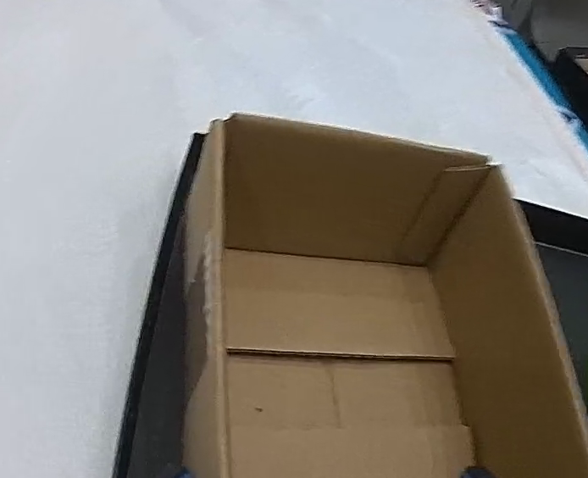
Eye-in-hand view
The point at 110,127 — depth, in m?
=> 0.391 m.
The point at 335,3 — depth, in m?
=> 0.538 m.
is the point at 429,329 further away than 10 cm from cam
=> Yep.
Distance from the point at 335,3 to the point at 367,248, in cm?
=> 29.0 cm.
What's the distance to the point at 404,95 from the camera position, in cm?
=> 47.5 cm.
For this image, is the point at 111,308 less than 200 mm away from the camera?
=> Nope.
